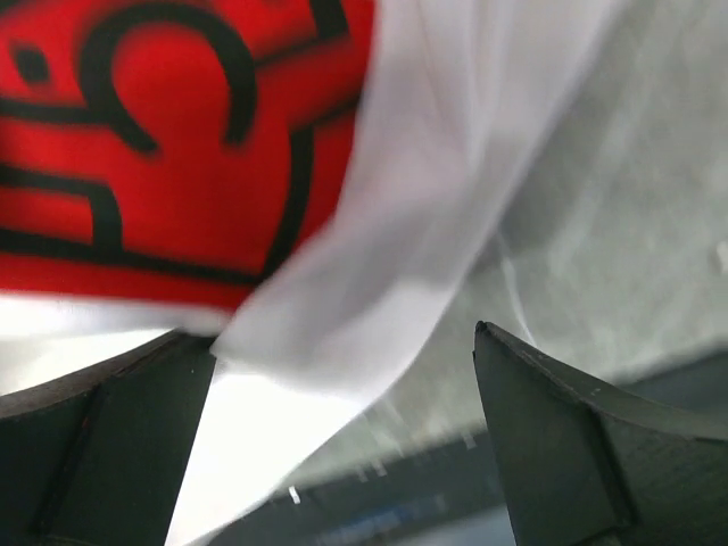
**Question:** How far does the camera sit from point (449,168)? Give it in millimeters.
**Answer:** The camera is 141 millimeters from point (449,168).

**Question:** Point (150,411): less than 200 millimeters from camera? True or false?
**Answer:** True.

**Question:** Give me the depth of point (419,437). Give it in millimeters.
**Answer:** I'd estimate 238 millimeters.

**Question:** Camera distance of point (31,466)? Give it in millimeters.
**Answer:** Roughly 66 millimeters.

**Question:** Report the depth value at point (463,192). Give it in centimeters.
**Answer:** 14.7 centimeters.

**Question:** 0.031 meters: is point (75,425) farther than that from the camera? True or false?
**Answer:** True.

